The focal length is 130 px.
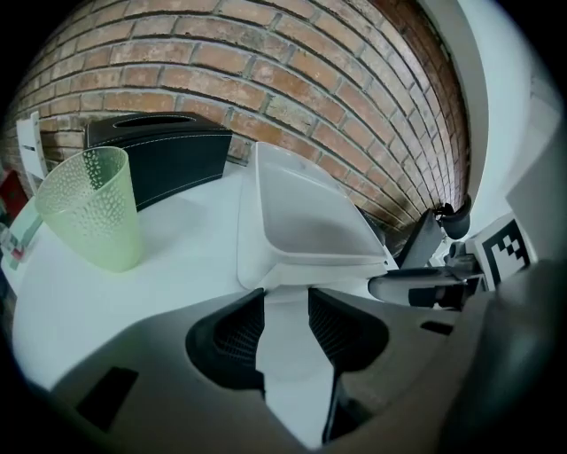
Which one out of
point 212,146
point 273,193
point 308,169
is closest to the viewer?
point 273,193

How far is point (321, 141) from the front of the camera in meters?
0.298

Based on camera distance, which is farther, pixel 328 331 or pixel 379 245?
pixel 379 245

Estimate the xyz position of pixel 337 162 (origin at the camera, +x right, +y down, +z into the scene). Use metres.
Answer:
(0.152, -0.179, 0.349)

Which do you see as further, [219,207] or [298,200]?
[219,207]

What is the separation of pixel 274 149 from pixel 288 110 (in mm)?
104

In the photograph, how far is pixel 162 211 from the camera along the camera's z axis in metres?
0.139

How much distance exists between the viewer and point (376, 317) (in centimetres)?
4.9

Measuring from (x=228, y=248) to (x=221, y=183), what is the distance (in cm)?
13.8

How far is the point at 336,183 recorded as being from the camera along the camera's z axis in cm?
28.1

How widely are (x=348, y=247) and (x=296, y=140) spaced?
0.278 metres

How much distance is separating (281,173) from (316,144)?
7.93 inches

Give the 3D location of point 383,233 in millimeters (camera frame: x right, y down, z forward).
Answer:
(279, 25, 329)

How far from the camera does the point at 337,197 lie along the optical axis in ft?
0.730

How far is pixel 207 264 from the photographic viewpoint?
13.3 centimetres

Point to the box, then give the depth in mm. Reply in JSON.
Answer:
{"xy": [301, 222], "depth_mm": 125}

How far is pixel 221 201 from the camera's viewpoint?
0.662 feet

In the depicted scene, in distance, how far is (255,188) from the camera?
5.14 inches
